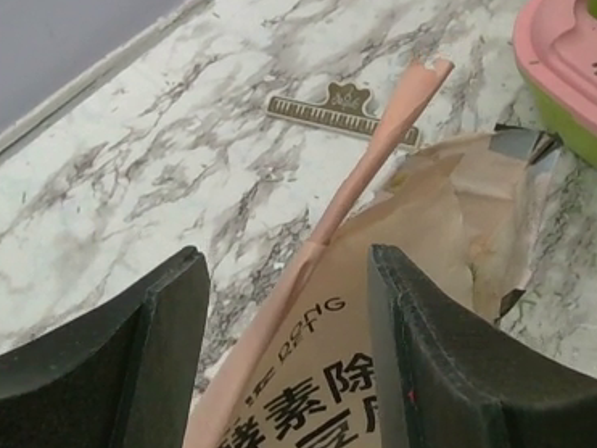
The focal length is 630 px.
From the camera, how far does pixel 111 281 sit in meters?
0.53

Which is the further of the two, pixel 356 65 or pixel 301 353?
pixel 356 65

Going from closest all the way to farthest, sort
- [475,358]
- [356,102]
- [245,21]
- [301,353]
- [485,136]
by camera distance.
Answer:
[475,358], [301,353], [485,136], [356,102], [245,21]

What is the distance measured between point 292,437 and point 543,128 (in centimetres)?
36.5

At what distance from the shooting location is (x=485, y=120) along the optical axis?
0.53 metres

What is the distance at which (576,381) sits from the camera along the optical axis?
2.90 inches

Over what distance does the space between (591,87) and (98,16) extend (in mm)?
496

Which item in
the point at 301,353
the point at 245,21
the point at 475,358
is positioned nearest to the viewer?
the point at 475,358

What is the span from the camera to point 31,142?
64.1cm

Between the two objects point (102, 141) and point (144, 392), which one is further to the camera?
point (102, 141)

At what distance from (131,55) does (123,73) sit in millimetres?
27

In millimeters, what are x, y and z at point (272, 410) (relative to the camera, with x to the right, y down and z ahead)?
(-9, 69, 241)

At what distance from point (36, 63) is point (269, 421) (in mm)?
535

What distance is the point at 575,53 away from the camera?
16.31 inches

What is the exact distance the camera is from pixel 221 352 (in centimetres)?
47.6

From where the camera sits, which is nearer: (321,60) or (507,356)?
(507,356)

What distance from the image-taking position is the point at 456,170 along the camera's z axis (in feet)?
0.99

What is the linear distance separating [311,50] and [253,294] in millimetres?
260

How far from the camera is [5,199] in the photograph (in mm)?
607

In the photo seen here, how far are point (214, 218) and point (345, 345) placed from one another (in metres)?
0.32

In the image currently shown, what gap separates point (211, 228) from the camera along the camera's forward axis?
535 millimetres

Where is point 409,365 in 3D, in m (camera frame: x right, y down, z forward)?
(0.016, 0.020, 0.092)

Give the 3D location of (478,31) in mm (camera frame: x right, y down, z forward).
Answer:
(170, -181, 578)
